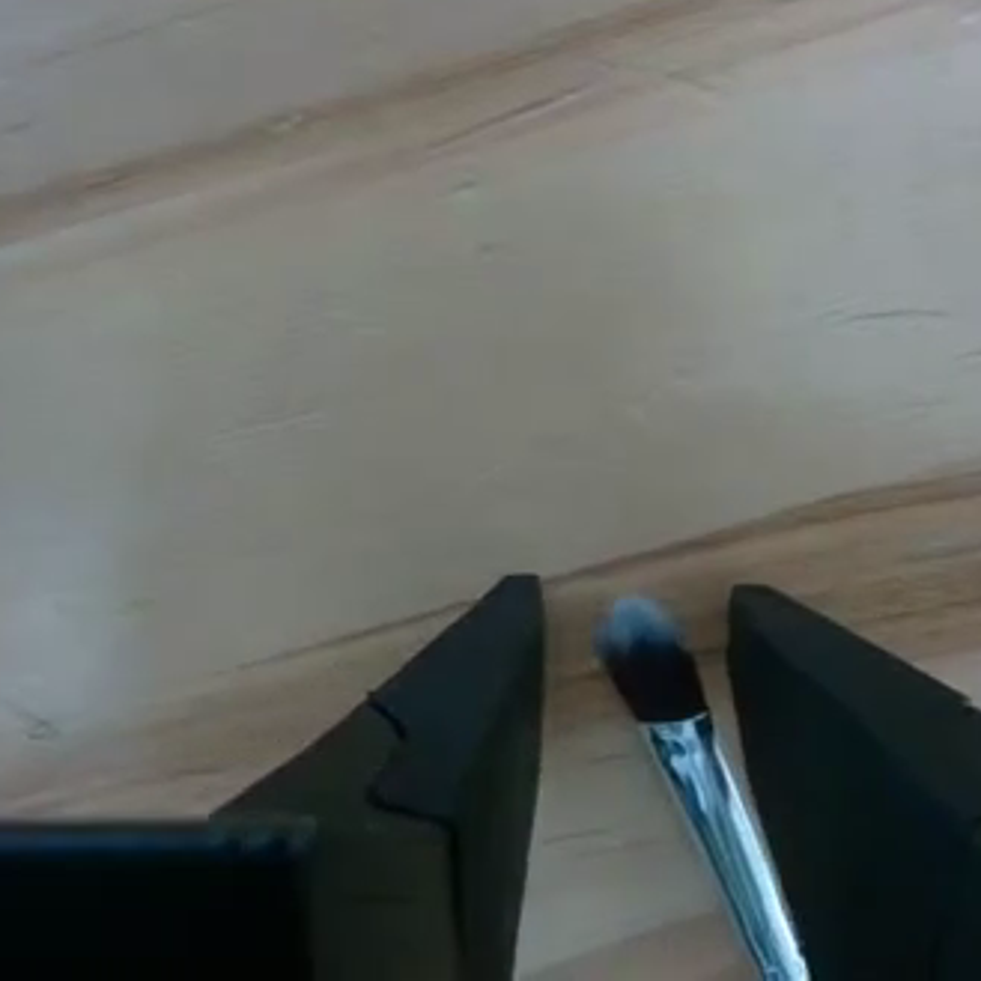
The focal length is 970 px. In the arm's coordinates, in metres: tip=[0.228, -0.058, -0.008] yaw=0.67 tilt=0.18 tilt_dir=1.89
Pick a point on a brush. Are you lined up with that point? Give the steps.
Brush: at (639, 639)
Where the gripper would land: (640, 621)
Offset right in the image ~ -0.001 m
Offset up in the image ~ 0.000 m
Image right, in the arm's axes = (cos(yaw), sin(yaw)) = (cos(0.67), sin(0.67)) = (0.784, 0.621)
Image up, in the arm's axes = (-sin(yaw), cos(yaw)) = (-0.621, 0.784)
Move = offset right * image right + offset up * image up = -0.001 * (0.784, 0.621) + 0.000 * (-0.621, 0.784) = (-0.001, -0.001) m
Target = tip + move = (0.228, -0.058) + (-0.001, -0.001) = (0.227, -0.059) m
Length of the move = sqrt((-0.001)**2 + (-0.001)**2) = 0.001 m
Lined up (within 0.02 m)? 0.001 < 0.02, so yes
